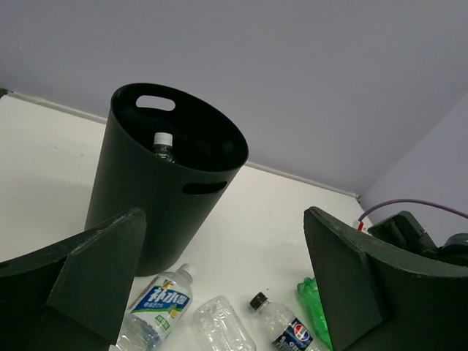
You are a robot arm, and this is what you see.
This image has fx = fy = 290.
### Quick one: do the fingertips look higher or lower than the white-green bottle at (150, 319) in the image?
higher

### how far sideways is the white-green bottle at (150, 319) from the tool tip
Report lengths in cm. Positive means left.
10.3

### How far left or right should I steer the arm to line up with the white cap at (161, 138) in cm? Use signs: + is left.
11.6

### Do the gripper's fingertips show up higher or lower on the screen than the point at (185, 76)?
lower

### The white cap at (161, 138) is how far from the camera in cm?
47.4

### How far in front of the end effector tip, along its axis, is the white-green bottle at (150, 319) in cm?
0.7

